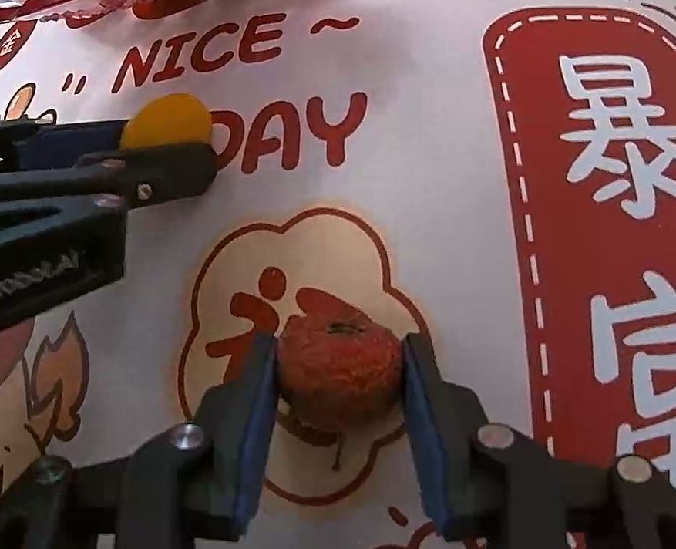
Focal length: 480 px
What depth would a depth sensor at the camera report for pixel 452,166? 5.8 inches.
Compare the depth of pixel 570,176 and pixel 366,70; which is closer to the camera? Pixel 570,176.
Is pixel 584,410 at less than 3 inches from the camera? No.
